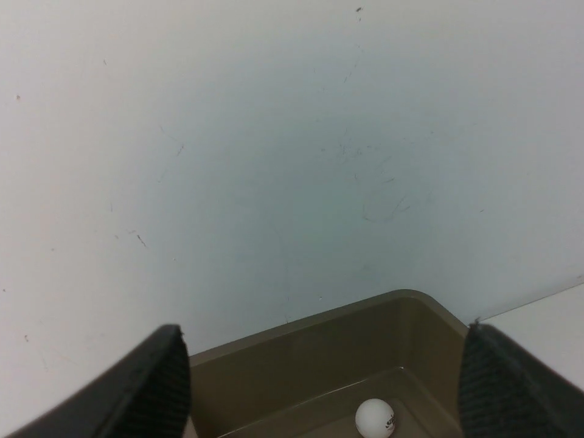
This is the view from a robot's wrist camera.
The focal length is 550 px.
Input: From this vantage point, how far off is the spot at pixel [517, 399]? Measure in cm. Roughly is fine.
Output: 9 cm
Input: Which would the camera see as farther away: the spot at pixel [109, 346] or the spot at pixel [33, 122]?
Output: the spot at pixel [109, 346]
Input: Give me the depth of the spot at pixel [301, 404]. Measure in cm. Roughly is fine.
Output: 60 cm
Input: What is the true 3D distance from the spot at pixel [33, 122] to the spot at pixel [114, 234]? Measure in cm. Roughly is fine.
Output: 11 cm
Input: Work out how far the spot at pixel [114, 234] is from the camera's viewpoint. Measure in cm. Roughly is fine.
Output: 45 cm
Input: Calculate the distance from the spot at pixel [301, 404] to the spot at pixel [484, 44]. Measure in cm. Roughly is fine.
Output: 42 cm
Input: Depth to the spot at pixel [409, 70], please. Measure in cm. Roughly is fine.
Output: 51 cm
